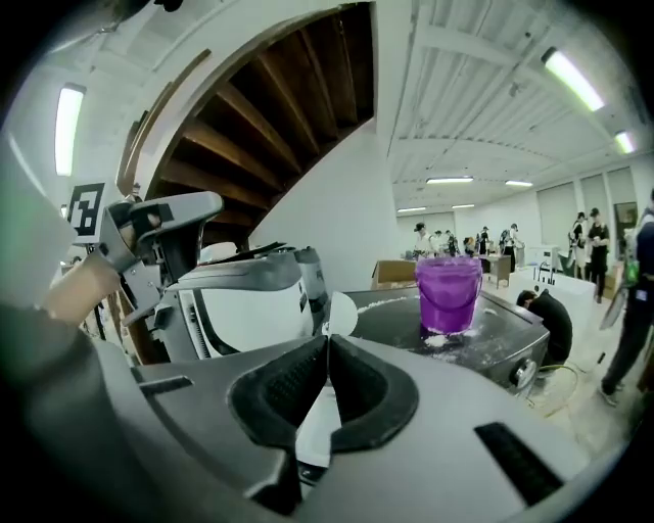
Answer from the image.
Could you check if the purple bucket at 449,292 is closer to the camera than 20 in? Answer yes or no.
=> Yes.
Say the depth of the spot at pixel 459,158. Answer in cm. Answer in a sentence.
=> Looking through the camera, the spot at pixel 459,158 is about 217.5 cm away.
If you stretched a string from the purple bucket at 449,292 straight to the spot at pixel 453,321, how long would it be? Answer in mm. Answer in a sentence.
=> As the crow flies, the purple bucket at 449,292 to the spot at pixel 453,321 is 75 mm.
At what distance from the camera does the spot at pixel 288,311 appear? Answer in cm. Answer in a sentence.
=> The z-distance from the camera to the spot at pixel 288,311 is 55.0 cm.
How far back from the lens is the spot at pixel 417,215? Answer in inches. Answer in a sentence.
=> Looking through the camera, the spot at pixel 417,215 is about 166.8 in away.
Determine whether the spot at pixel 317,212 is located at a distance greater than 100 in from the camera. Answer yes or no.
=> No.
